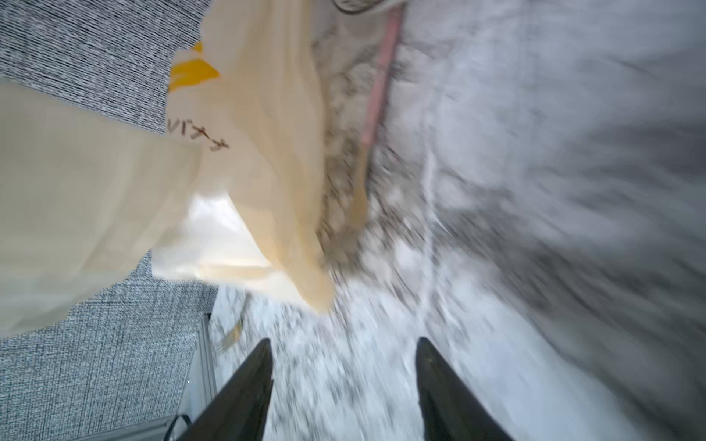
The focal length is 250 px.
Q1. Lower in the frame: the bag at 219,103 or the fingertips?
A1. The fingertips

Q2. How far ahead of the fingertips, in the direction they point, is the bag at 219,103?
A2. 124 mm

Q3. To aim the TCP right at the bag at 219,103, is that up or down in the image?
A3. Up

